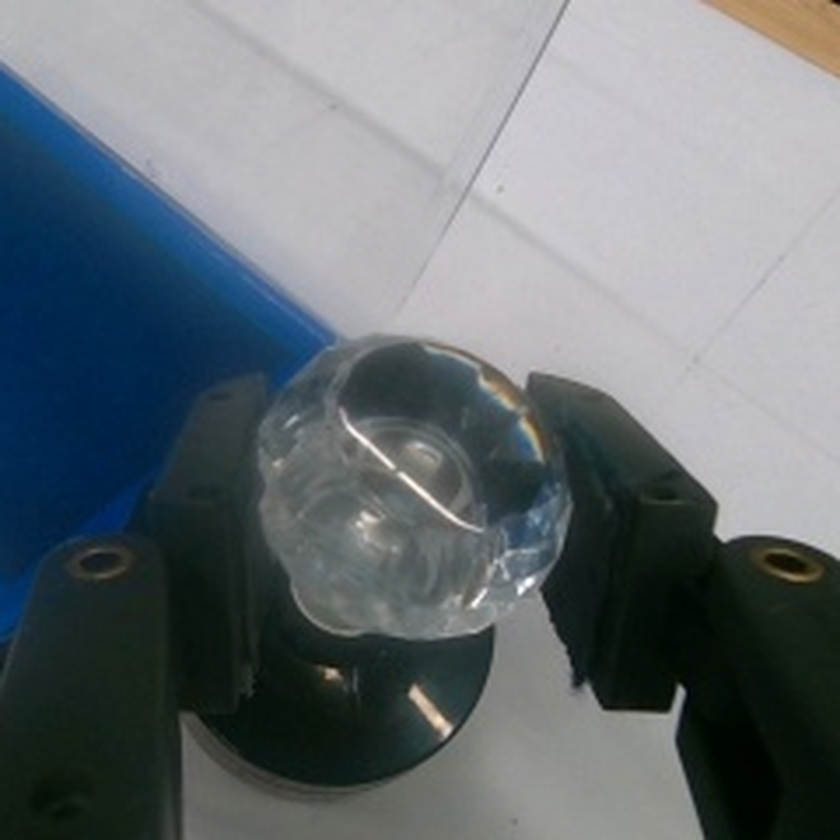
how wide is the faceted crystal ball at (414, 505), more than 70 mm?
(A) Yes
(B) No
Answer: B
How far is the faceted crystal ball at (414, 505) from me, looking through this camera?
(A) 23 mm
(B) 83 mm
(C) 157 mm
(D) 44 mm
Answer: B
